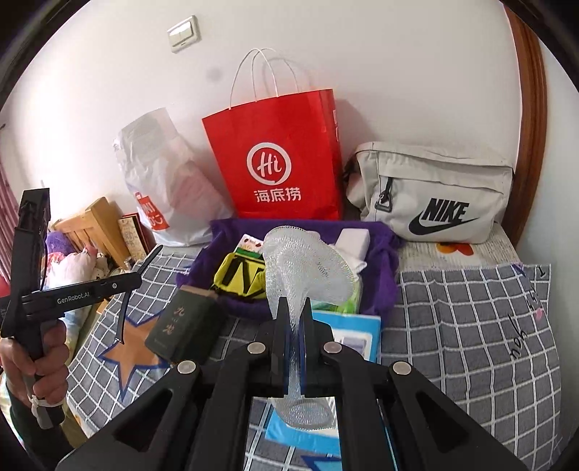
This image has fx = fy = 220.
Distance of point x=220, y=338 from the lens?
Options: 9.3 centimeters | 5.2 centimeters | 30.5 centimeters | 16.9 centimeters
30.5 centimeters
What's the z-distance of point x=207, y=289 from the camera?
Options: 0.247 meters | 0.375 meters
0.375 meters
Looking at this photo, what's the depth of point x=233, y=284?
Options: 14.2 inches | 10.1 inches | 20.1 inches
14.2 inches
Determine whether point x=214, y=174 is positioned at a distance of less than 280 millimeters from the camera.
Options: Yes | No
No
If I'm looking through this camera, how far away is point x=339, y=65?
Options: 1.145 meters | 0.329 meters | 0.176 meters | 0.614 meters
0.329 meters
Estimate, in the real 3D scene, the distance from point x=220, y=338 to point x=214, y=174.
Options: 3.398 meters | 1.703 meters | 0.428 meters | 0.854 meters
0.428 meters
